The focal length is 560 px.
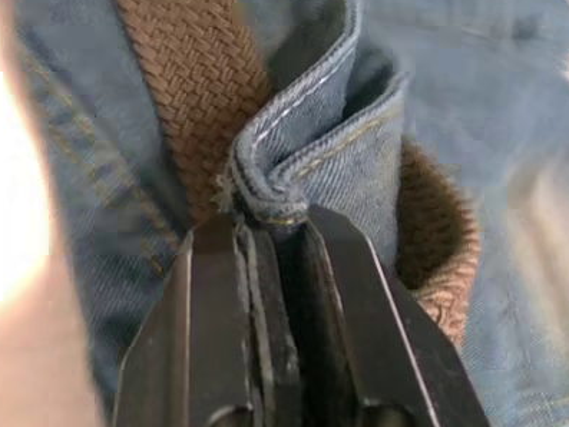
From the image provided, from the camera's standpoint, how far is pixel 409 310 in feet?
0.229

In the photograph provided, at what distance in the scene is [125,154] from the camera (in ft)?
0.410

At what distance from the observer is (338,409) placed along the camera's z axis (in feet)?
0.208

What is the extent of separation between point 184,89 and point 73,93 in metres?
0.026

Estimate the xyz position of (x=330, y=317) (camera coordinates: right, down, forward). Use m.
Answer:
(0.005, 0.012, 0.068)

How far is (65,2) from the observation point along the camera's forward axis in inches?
5.32

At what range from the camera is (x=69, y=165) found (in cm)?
12.0

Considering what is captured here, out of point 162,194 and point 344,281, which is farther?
point 162,194

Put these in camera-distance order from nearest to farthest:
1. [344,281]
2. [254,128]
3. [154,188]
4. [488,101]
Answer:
[344,281] < [254,128] < [154,188] < [488,101]

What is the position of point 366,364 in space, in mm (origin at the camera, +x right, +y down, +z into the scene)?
(9, 16, 63)

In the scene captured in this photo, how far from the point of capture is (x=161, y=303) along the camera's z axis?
0.067 meters

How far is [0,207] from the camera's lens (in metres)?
0.112

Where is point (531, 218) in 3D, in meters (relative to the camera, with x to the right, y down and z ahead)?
(0.106, 0.002, 0.256)

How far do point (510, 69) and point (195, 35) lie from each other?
8.90 inches

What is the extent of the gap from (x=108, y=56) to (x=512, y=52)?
256 millimetres

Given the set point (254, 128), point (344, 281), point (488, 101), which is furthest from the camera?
point (488, 101)

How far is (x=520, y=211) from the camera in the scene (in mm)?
253

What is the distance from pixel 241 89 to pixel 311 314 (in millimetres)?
75

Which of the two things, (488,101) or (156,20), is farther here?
(488,101)

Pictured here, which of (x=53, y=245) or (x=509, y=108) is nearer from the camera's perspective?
(x=53, y=245)

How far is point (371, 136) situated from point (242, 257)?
52mm

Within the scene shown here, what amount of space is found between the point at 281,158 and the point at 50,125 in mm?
58

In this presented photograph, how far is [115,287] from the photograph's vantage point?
0.374 ft
